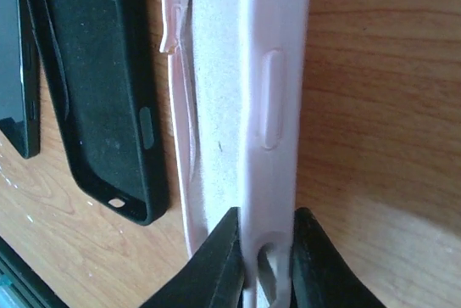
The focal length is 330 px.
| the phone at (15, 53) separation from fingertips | 7.6 in |
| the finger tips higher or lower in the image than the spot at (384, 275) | higher |
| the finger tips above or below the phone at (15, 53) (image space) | below |
